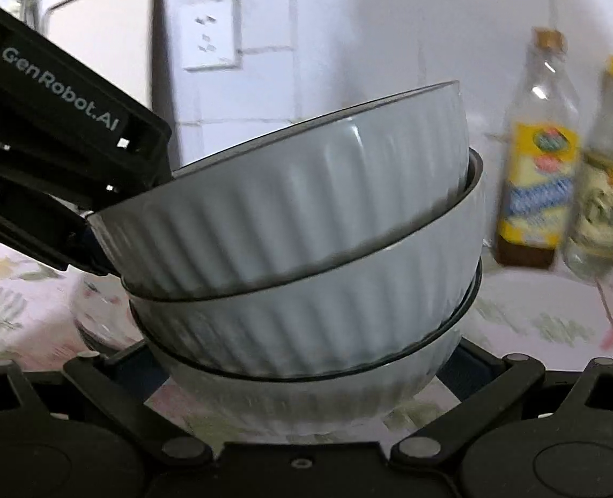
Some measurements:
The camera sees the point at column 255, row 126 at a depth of fifty-one centimetres.
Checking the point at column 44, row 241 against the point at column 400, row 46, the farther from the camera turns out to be the point at column 400, row 46.
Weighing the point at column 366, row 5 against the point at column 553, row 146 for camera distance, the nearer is the point at column 553, row 146.
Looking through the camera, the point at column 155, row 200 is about seven centimetres away.
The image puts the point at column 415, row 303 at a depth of eight centimetres.
